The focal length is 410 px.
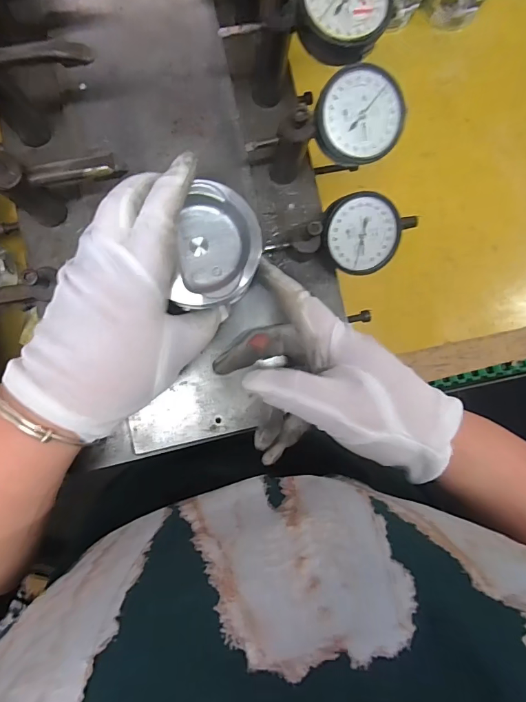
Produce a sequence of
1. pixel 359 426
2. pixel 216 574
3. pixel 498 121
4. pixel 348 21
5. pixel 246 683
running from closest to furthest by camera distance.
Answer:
pixel 246 683 → pixel 216 574 → pixel 359 426 → pixel 348 21 → pixel 498 121

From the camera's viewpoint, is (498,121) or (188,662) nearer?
(188,662)

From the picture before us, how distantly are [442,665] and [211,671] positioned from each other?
6.5 centimetres

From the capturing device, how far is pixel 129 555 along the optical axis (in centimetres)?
16.2

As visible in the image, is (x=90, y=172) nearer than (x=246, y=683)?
No

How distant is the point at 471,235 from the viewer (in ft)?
1.515

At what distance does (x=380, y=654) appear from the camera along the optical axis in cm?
12.0

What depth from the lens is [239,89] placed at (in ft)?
0.988

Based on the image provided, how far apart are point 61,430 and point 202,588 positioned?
0.369 feet

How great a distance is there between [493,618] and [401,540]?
3.4cm

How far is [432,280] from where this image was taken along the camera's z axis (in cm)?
46.5

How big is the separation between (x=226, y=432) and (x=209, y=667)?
171 mm

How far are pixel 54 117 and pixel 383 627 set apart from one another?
34.5cm

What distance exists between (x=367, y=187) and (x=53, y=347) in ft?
1.323

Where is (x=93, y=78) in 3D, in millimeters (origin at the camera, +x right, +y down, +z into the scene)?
(-121, -194, 280)

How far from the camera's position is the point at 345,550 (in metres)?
0.148

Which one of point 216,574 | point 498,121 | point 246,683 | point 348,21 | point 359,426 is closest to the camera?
point 246,683

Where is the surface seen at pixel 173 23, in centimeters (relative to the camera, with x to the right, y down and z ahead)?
(-6.6, -24.0, 28.7)

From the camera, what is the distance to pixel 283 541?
0.505 ft

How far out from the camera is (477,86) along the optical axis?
1.548 feet

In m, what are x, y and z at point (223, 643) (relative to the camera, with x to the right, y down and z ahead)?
(-0.012, 0.087, 0.125)

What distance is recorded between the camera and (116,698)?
0.116m
